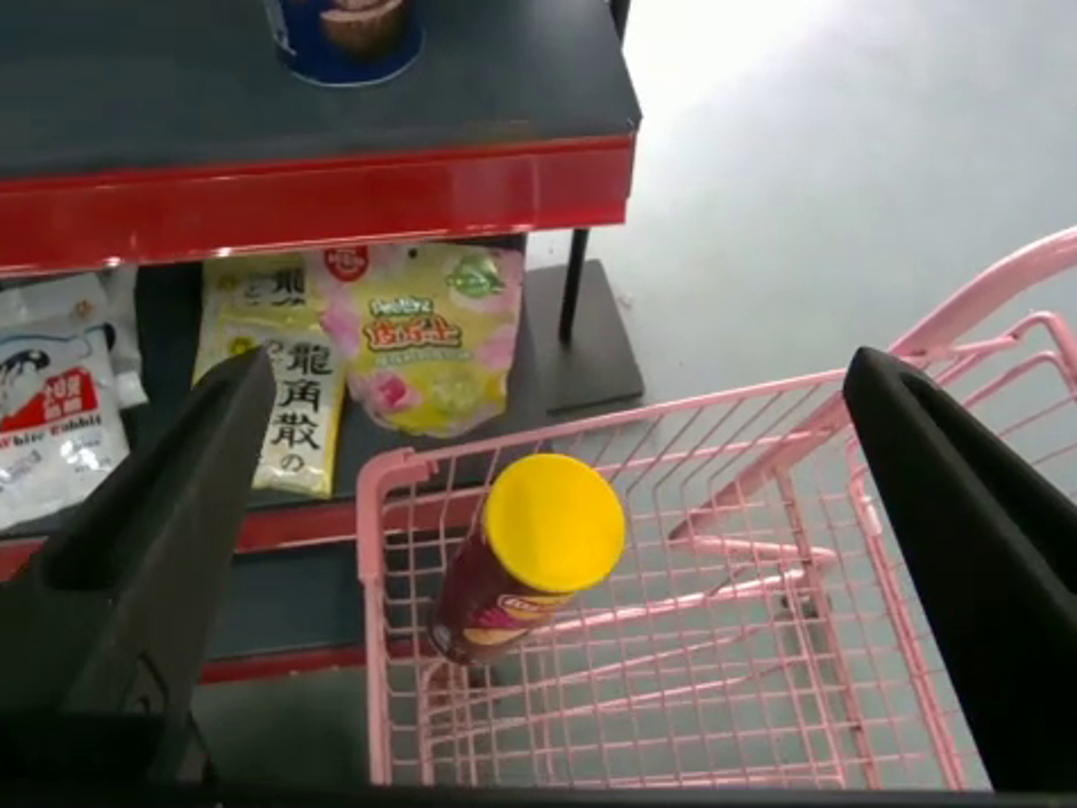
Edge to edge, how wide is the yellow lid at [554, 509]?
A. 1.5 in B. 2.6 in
B
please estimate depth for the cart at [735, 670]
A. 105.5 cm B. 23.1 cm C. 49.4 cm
A
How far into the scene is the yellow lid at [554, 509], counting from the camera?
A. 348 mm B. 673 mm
A
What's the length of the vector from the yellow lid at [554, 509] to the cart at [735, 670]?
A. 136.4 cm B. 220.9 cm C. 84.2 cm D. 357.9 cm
C
